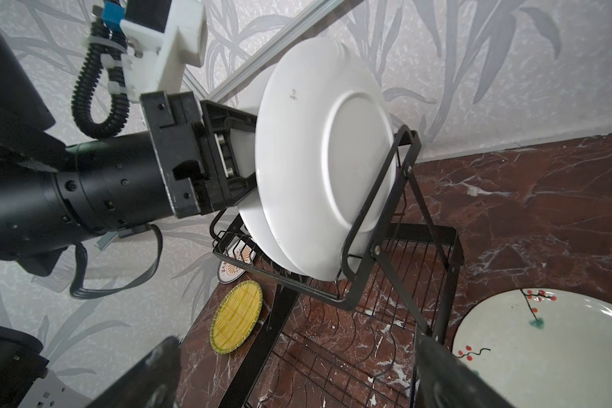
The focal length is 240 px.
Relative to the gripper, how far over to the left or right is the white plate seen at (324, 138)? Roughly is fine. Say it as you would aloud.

Right two centimetres.

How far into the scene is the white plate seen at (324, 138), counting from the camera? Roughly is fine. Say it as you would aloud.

Seventeen centimetres.

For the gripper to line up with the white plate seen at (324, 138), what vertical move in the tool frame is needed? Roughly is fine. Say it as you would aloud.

Up six centimetres.

